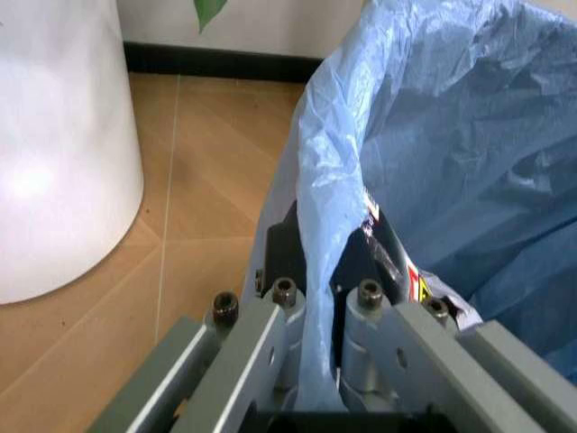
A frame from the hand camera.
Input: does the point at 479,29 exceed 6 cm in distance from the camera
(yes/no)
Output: Yes
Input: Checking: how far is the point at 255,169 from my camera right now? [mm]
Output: About 679 mm
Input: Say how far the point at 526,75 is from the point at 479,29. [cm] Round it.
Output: About 4 cm
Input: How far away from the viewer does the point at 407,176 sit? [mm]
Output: About 190 mm
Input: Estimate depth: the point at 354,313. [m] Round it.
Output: About 0.09 m
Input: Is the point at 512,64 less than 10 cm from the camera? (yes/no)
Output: No
